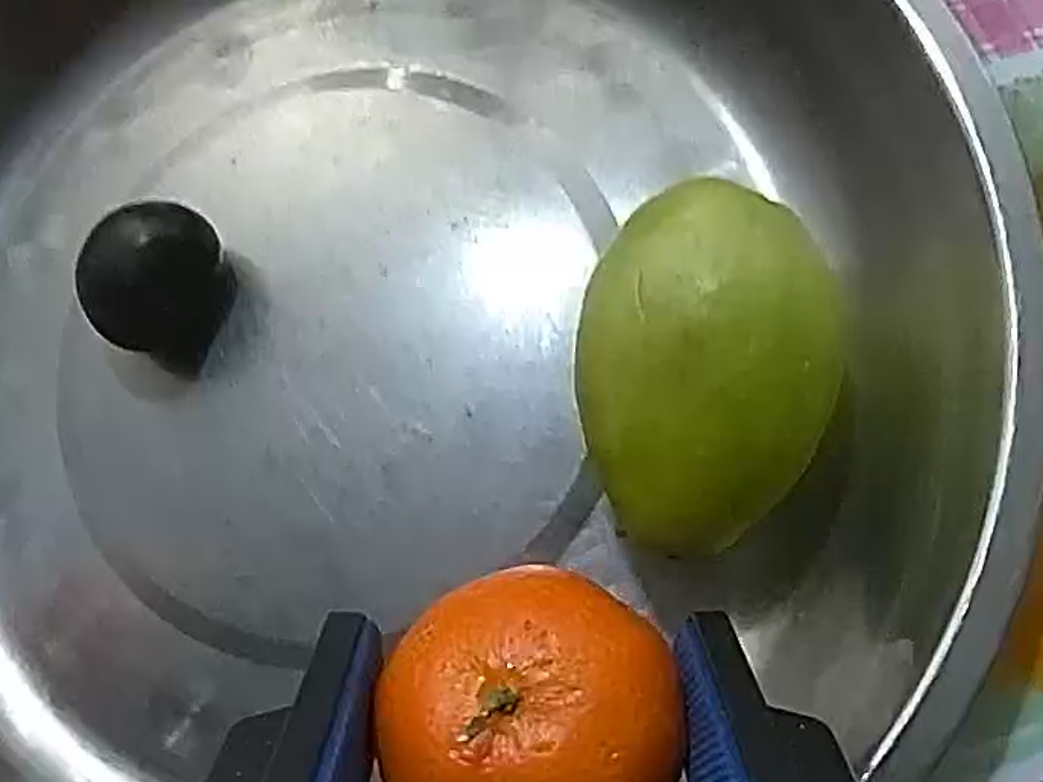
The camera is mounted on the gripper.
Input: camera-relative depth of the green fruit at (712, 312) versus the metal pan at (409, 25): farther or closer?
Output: closer
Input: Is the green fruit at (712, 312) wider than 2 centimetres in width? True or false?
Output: True.
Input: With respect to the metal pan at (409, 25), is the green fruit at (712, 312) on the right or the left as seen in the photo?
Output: right
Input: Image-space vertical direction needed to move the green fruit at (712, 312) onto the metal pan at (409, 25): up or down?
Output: up
